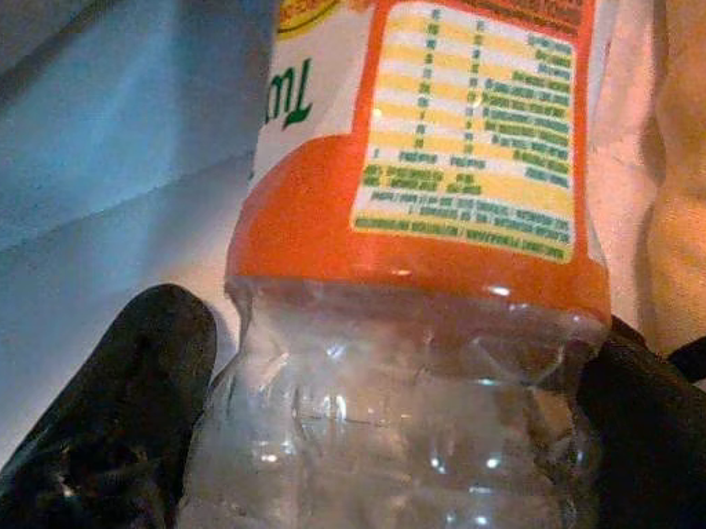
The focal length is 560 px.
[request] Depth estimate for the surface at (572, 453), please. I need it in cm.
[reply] Looks like 7.2cm.
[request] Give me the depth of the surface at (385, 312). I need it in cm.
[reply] The camera is 6.6cm from the surface at (385, 312).
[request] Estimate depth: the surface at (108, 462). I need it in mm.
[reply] Close to 61mm.
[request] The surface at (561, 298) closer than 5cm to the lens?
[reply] nope
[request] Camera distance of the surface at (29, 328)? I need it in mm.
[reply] I'd say 100mm.
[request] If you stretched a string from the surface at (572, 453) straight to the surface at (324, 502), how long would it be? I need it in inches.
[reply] Best guess: 1.3in.
